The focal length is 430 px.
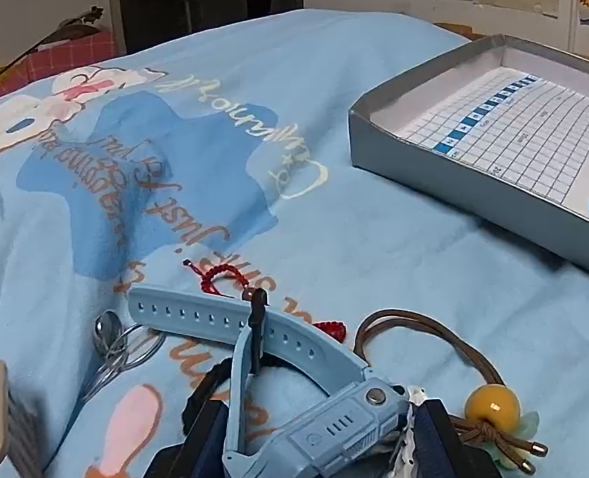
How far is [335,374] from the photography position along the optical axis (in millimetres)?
123

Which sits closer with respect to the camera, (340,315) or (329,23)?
(340,315)

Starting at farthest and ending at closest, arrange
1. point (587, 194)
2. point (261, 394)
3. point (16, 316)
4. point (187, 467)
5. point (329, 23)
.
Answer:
1. point (329, 23)
2. point (587, 194)
3. point (16, 316)
4. point (261, 394)
5. point (187, 467)

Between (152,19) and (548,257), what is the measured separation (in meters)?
1.944

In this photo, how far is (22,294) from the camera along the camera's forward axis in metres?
0.169

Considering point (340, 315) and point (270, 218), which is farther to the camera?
point (270, 218)

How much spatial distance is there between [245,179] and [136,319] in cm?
12.3

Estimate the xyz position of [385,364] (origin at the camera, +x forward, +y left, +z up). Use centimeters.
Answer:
(14.1, -3.2, -4.3)

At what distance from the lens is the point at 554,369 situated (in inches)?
5.20

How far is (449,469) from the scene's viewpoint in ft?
0.231

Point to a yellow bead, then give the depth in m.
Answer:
[491, 405], 0.109 m

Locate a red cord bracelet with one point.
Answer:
(223, 277)

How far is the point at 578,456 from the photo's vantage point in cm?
9.9

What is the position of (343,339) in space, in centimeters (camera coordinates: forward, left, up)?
(15.1, -1.8, -3.7)

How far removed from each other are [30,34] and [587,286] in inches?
92.04

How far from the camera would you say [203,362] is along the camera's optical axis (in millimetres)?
142

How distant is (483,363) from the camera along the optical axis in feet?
0.449

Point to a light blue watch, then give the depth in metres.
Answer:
[309, 445], 0.083 metres

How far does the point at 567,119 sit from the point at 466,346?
239 mm

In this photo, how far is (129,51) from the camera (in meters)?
1.445
